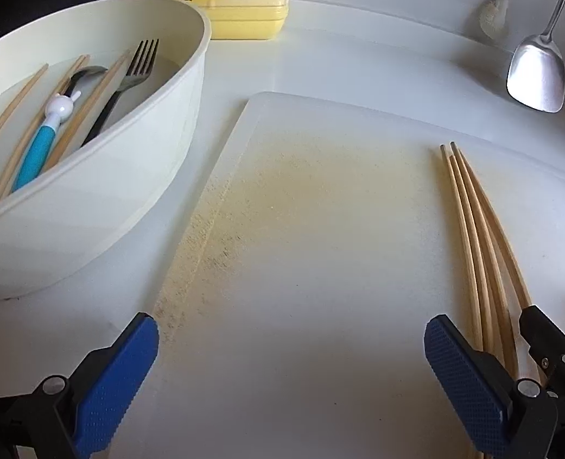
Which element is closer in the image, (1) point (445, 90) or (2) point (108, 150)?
(2) point (108, 150)

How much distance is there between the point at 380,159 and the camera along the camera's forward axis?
0.205 meters

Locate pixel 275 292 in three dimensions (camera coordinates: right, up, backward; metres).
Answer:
(-0.003, -0.028, -0.148)

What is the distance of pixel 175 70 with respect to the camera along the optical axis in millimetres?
237

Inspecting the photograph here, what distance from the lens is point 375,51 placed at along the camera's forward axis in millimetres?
337

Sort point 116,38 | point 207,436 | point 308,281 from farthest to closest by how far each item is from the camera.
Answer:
point 116,38 → point 308,281 → point 207,436

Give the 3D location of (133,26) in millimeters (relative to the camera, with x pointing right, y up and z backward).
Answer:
(-138, 184, -241)

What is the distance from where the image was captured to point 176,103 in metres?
0.140

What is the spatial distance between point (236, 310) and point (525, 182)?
0.759ft

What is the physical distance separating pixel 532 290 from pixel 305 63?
0.278 metres

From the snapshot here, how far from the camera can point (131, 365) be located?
8.7 centimetres

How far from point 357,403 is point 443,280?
0.077 metres

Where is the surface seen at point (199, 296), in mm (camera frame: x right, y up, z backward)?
(-38, -30, -146)

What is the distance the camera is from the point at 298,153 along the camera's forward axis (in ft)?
0.666

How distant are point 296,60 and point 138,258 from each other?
24.8 centimetres

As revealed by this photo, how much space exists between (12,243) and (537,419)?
17.6cm

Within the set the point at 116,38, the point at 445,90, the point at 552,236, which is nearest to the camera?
the point at 552,236

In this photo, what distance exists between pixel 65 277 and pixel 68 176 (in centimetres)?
8.1

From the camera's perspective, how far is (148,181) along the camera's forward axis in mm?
154

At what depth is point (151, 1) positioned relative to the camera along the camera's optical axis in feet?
0.722

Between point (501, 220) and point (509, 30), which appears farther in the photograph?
point (509, 30)

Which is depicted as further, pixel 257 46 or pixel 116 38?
pixel 257 46

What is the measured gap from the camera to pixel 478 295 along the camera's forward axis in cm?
14.9
